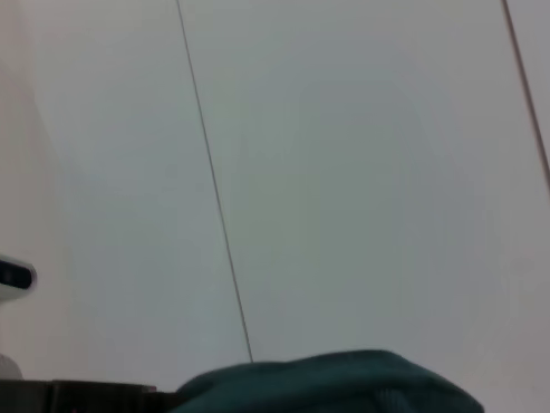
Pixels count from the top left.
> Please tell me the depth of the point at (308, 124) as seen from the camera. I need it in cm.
Estimated at 68.6 centimetres.
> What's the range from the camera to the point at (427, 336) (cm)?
It's about 60.7 centimetres away.
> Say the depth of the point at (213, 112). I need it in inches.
Somewhere near 30.8 inches.
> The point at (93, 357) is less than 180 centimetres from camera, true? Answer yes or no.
yes
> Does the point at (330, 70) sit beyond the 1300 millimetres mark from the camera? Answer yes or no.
no
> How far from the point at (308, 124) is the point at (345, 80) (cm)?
6.0 centimetres or so.
